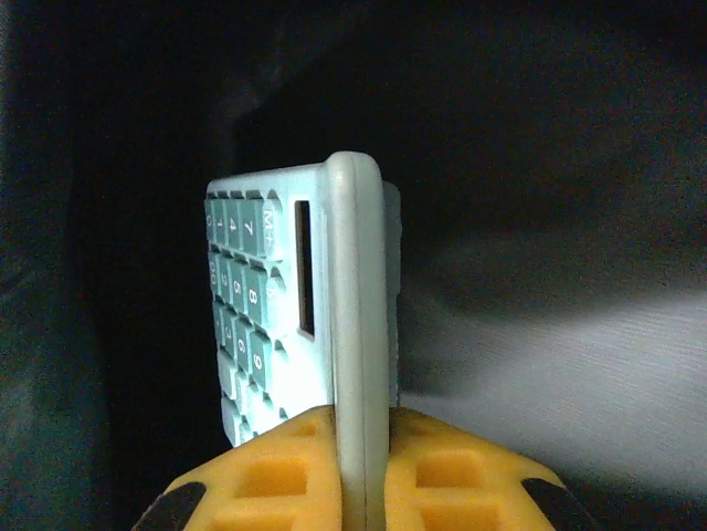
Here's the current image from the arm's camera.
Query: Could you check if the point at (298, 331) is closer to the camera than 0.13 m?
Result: yes
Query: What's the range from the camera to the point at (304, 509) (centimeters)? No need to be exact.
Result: approximately 6 cm
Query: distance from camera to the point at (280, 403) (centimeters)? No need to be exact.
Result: approximately 12 cm
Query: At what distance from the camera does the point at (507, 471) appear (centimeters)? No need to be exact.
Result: approximately 6 cm
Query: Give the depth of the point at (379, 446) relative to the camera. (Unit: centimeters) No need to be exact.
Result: approximately 7 cm
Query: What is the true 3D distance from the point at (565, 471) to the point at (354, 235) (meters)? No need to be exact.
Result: approximately 0.16 m
